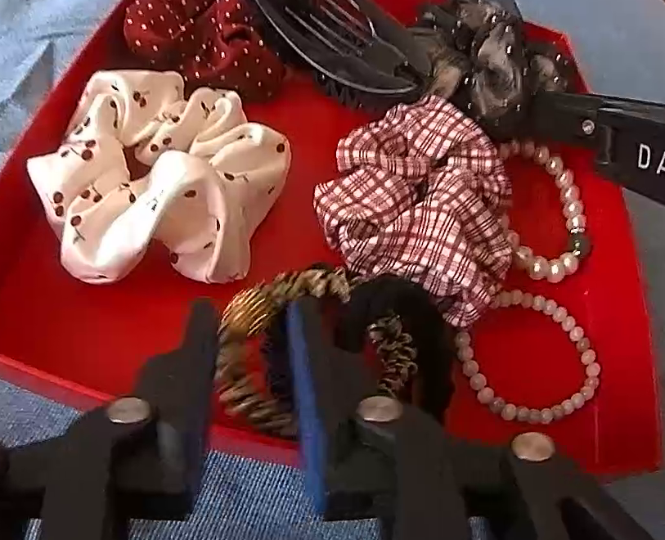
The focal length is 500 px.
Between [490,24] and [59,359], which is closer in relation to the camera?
[59,359]

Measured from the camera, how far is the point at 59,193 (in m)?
0.14

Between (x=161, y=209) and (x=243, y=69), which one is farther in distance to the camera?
(x=243, y=69)

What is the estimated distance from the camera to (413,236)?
0.526ft

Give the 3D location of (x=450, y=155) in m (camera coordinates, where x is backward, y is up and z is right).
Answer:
(-0.184, 0.042, 0.045)

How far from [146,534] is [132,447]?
74mm

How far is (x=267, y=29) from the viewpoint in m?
0.20

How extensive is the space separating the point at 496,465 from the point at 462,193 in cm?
11.0

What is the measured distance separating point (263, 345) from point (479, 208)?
8.5 cm

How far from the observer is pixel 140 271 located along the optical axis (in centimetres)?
16.2

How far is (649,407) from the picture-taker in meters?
0.15

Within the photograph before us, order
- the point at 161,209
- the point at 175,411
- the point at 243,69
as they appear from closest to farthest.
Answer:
1. the point at 175,411
2. the point at 161,209
3. the point at 243,69

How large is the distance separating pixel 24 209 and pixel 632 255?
9.02 inches

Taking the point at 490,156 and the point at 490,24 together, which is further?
the point at 490,24

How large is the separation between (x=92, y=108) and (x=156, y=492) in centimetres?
13.4

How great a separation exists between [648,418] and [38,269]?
21.9cm

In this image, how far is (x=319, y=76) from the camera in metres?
0.21

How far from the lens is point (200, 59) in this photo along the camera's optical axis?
19.2 centimetres

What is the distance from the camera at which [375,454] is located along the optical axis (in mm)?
78

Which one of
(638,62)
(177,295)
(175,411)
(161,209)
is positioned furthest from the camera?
(638,62)

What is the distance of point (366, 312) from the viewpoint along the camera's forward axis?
13.9 centimetres

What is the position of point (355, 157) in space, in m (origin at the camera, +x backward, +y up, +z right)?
(-0.174, 0.039, 0.008)

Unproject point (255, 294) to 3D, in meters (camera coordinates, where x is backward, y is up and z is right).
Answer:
(-0.157, -0.008, -0.024)
